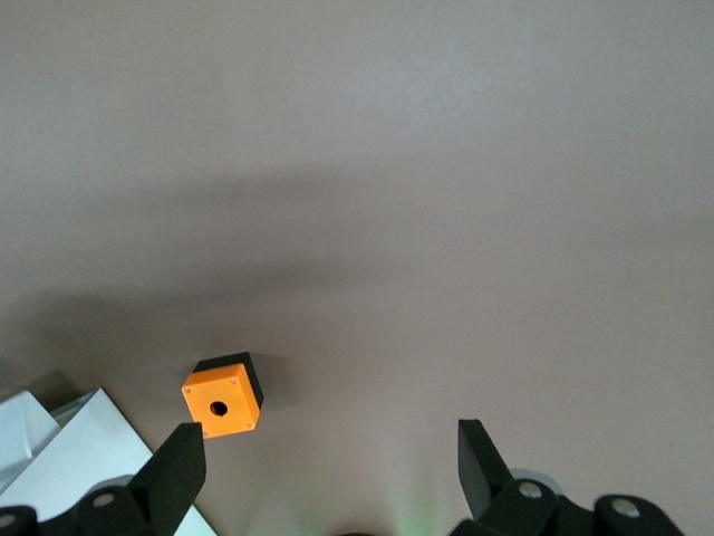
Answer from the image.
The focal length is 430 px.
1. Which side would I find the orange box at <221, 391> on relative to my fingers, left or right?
Left.
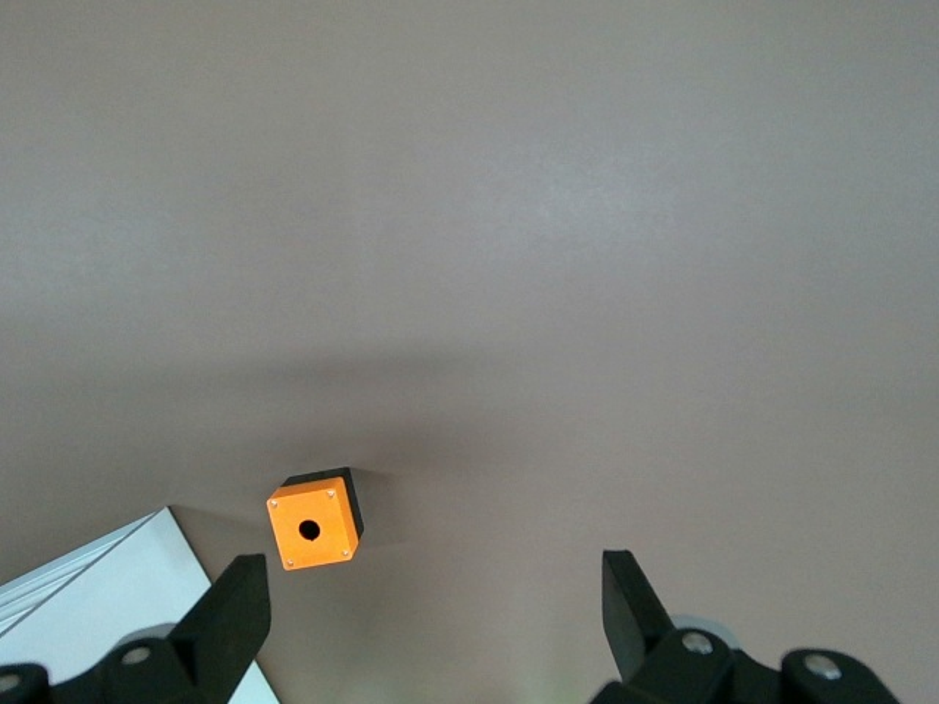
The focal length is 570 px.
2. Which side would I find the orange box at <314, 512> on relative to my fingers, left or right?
Left.
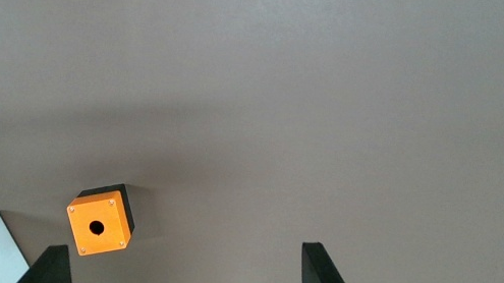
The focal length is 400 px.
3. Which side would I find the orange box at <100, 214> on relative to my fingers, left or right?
Left.
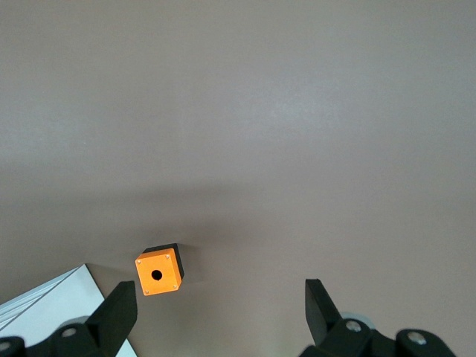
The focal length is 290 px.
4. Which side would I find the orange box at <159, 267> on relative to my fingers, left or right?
Left.
